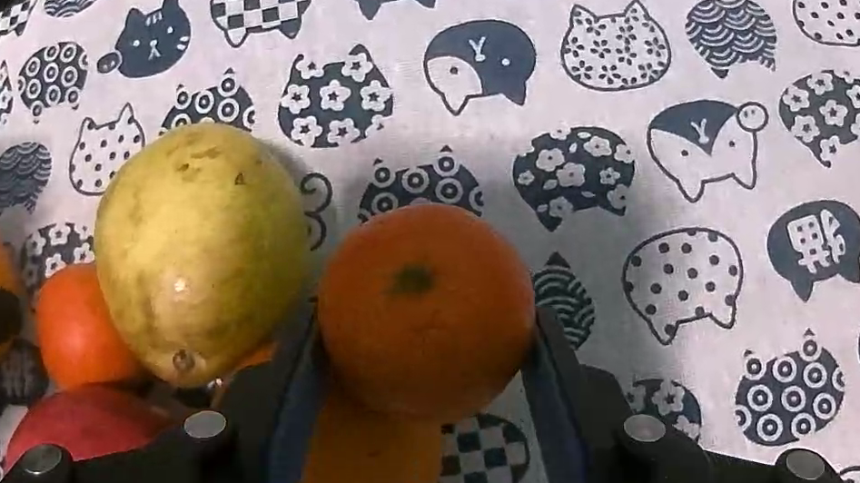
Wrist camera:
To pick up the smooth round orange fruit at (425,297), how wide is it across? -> 4.0 centimetres
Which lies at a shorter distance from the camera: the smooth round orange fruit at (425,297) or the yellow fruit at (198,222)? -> the smooth round orange fruit
